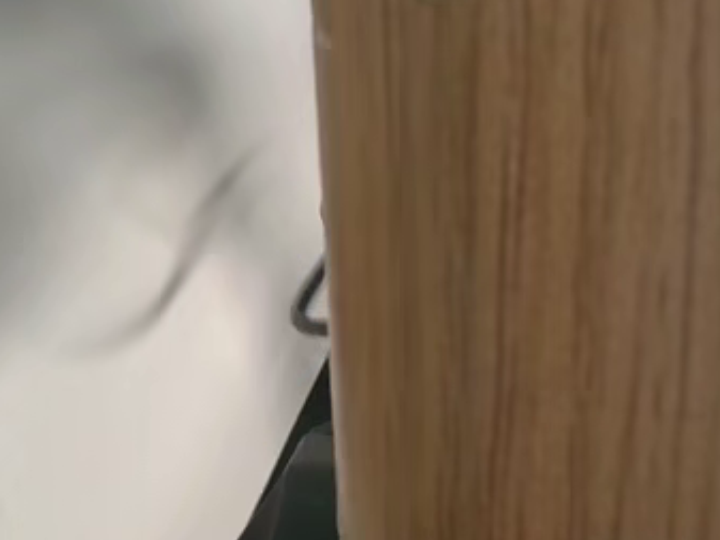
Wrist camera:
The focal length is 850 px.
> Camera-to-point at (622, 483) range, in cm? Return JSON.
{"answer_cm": 5.3}
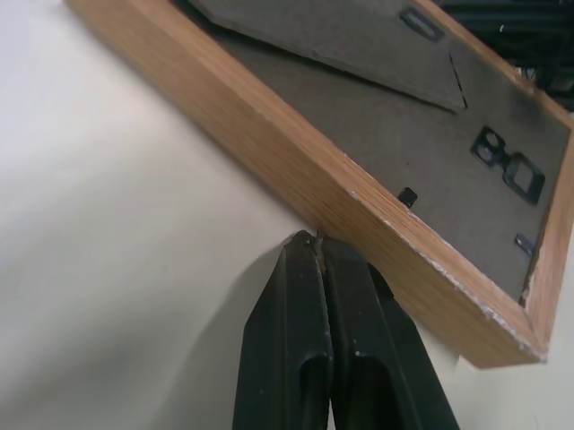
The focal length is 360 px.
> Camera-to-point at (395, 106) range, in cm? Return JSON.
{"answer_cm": 11.8}
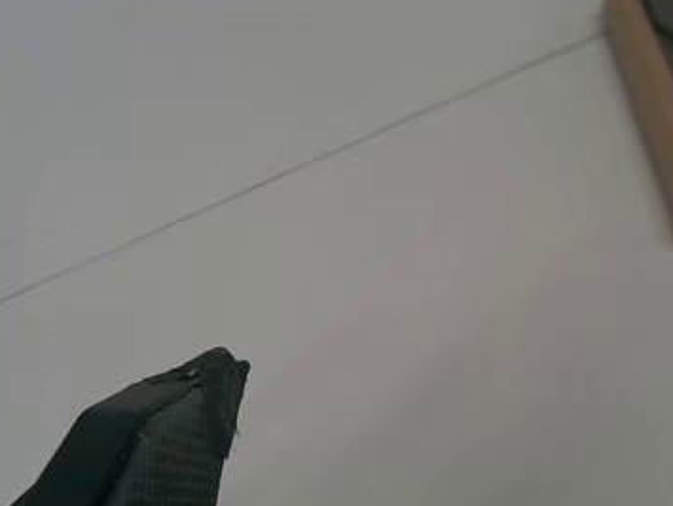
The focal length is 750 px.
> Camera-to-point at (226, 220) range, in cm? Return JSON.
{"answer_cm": 26.9}
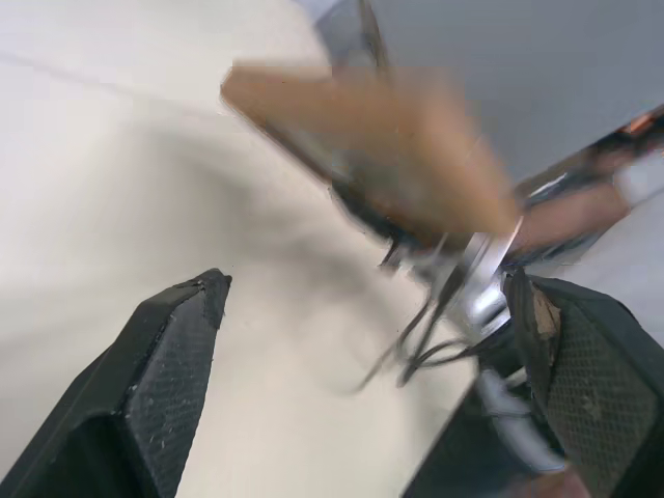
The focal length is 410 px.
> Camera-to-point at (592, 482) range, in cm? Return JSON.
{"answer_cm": 7.0}
